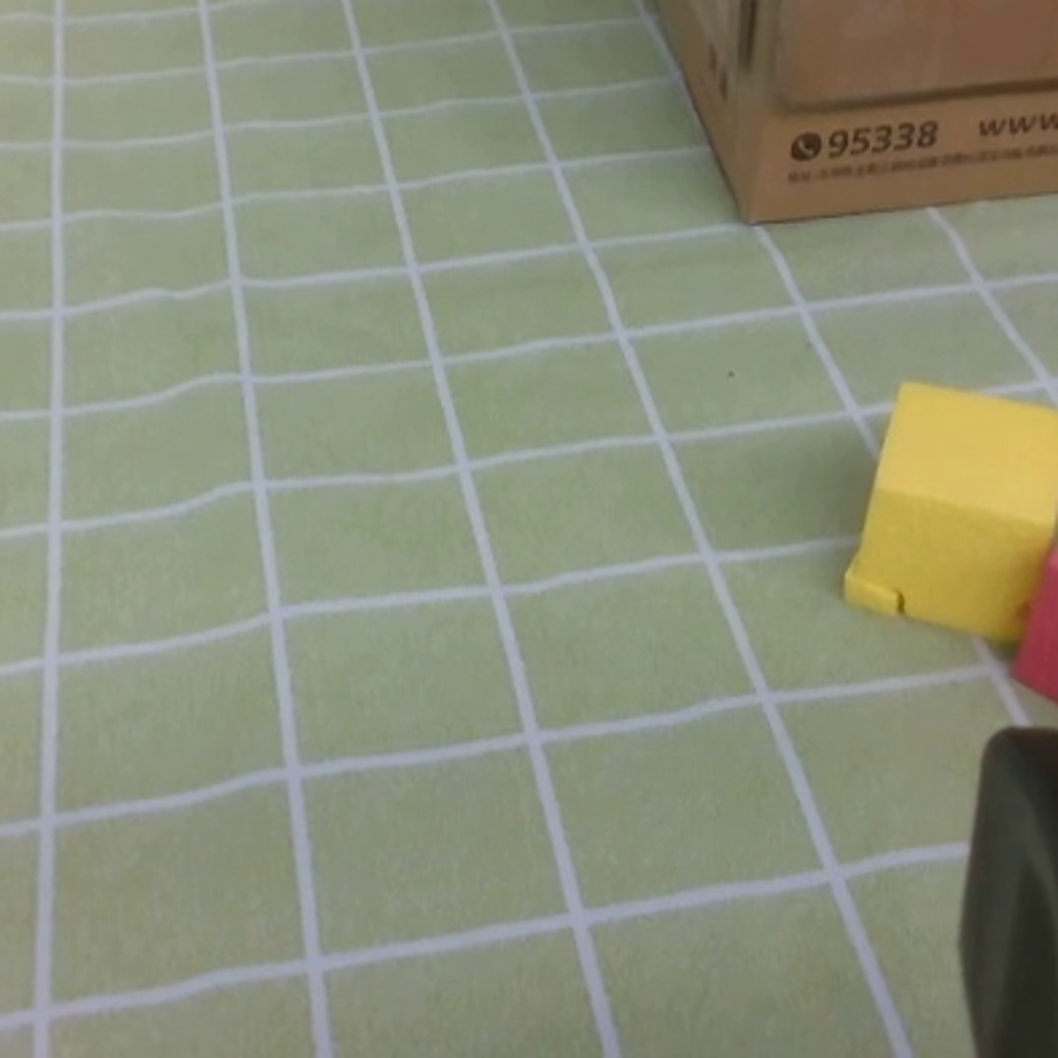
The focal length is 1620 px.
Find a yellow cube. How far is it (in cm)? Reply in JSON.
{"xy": [959, 534], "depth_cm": 34.4}
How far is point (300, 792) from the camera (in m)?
0.335
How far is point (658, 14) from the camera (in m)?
0.575
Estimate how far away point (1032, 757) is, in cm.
10.5
